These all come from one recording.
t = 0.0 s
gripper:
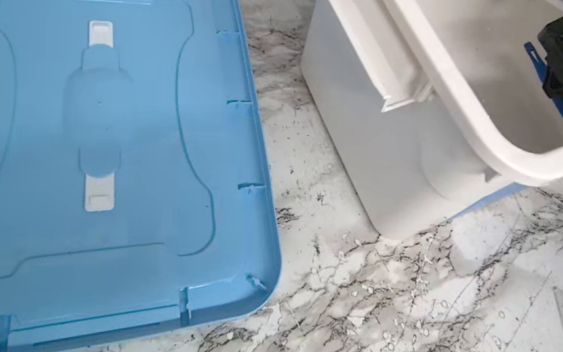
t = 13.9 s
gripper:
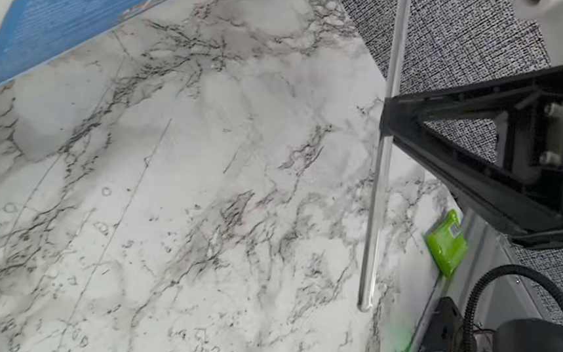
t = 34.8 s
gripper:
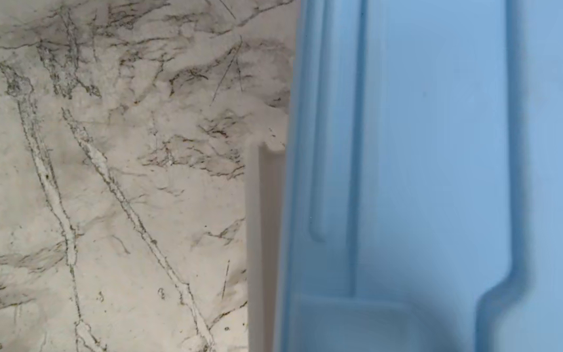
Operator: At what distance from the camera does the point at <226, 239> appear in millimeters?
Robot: 275
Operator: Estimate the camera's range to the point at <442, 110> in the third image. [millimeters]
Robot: 105
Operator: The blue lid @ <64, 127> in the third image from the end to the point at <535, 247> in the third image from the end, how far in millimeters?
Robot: 415
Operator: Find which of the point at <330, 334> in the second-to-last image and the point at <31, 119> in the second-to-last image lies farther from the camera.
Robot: point at <330, 334> in the second-to-last image
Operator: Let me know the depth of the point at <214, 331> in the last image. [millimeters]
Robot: 268
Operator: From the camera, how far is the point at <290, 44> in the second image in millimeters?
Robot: 465
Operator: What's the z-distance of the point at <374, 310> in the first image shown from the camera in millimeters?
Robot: 340
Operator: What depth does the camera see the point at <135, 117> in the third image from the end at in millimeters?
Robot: 354
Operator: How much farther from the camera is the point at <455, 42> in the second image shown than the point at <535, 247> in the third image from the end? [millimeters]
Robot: 173
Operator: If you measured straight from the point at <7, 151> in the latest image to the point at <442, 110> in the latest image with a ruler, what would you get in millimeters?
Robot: 258
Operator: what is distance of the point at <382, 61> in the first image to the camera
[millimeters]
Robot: 252
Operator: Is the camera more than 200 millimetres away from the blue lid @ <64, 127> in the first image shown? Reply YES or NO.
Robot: YES
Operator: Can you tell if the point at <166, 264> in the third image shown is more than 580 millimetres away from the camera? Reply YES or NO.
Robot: NO
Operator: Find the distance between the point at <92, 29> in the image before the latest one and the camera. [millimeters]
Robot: 281
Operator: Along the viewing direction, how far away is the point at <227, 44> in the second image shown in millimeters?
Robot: 404
